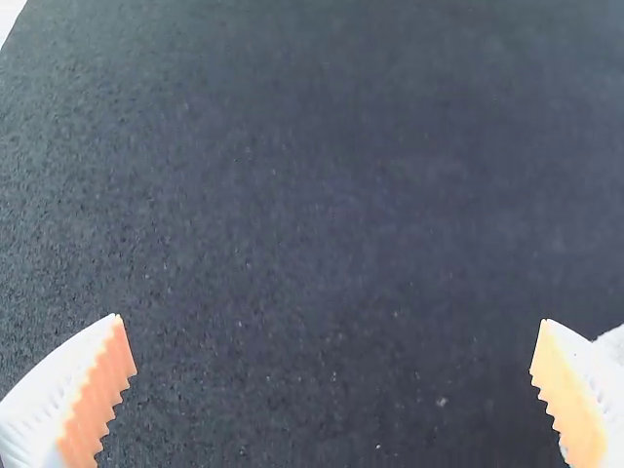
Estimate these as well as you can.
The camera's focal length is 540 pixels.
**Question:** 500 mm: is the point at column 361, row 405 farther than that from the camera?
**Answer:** no

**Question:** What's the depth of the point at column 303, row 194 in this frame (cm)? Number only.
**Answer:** 28.3

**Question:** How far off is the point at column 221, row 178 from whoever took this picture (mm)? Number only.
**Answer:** 284

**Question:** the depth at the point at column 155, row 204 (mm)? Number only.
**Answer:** 271

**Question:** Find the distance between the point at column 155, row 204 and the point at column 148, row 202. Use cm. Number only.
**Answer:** 0.4

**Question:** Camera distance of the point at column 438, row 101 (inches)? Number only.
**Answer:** 13.2

